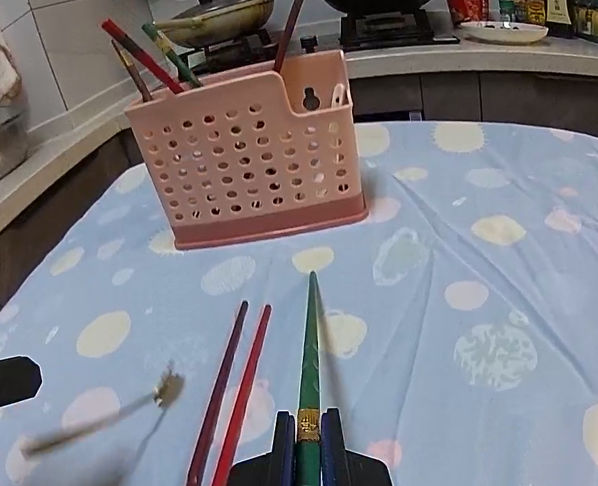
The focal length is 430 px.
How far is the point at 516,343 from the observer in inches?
8.95

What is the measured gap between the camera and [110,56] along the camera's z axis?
1.104 m

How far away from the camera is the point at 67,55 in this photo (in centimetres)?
92.6

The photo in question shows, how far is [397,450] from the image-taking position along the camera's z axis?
0.189m

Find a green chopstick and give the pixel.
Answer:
(312, 352)

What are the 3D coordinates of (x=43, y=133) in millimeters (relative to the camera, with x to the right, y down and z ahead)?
(-667, -317, 966)

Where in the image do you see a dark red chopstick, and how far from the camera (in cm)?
(220, 391), 24.5 cm

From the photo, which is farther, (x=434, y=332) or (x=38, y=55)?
(x=38, y=55)

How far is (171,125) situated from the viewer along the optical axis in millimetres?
333

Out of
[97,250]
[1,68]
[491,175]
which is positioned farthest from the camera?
[1,68]

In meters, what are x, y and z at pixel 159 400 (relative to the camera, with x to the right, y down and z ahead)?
(-0.089, 0.097, 0.248)

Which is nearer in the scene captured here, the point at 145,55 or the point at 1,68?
the point at 145,55

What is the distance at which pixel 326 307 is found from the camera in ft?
0.947

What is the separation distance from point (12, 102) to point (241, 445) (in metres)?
1.134

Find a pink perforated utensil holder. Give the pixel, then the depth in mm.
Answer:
[256,165], 351 mm

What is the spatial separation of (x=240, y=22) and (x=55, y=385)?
98.4 centimetres

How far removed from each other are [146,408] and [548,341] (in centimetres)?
25.4

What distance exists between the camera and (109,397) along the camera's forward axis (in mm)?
259

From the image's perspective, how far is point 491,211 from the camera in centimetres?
35.2

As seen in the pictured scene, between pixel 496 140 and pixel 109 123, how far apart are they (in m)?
0.811
